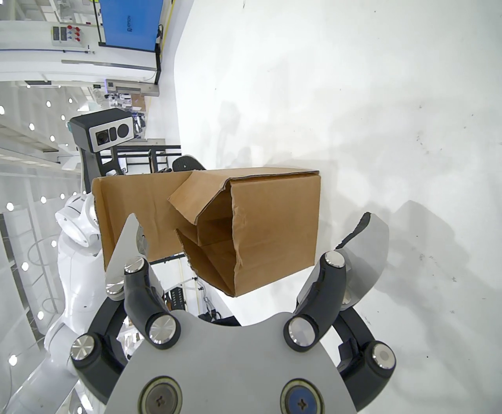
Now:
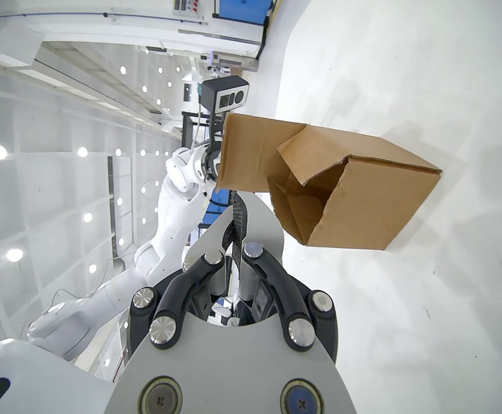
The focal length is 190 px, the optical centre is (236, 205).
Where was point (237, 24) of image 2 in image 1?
[130, 49]
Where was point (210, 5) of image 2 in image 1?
[94, 34]
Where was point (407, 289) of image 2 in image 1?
hidden
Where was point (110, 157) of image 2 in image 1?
[1, 215]
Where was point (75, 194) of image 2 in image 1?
out of view
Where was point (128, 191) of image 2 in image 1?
[33, 251]
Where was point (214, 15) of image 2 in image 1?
[100, 43]
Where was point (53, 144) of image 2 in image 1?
out of view
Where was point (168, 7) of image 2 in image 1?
[46, 38]
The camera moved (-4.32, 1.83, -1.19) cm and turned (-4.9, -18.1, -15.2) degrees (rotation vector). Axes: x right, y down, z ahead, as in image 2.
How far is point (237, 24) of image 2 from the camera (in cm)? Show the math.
Same point in image 1: (130, 49)
Lens distortion: too large to triangulate
Depth: about 314.2 cm
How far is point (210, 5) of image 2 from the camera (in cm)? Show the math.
Same point in image 1: (94, 34)
Lens distortion: too large to triangulate
Depth: about 304.3 cm
